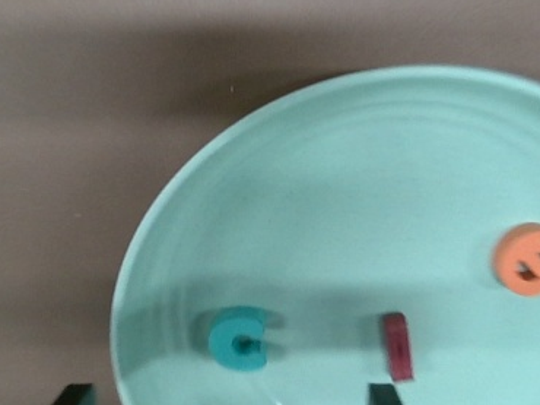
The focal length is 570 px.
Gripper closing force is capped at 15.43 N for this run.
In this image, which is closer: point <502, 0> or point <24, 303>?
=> point <502, 0>
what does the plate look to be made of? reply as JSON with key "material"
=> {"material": "plastic"}
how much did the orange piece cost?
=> can't tell from the photo
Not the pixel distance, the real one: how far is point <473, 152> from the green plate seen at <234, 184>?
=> around 8 centimeters
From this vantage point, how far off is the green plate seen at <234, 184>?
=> around 19 centimeters
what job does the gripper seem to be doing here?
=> probably picking up or placing small pieces
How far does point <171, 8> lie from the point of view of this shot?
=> around 18 centimeters
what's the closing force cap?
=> 15.43 N
